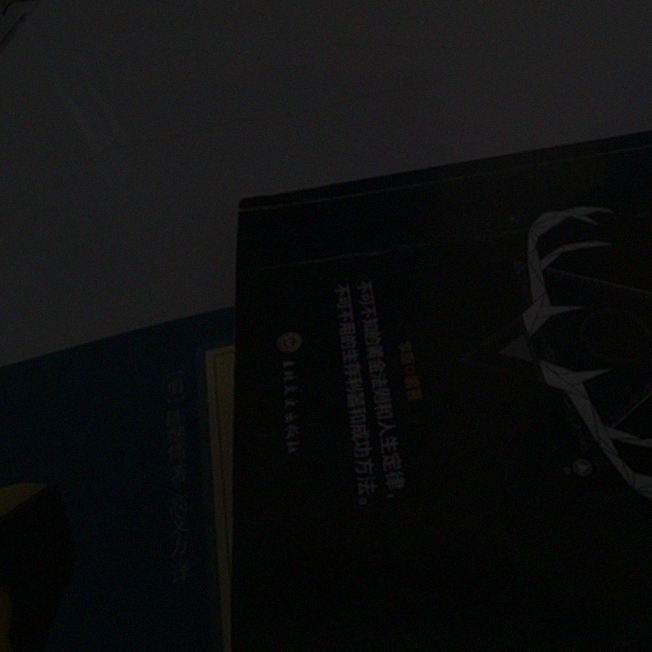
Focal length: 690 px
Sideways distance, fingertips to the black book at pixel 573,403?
Roughly 37 mm right for the black book at pixel 573,403.
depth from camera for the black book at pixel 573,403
Around 154 mm.
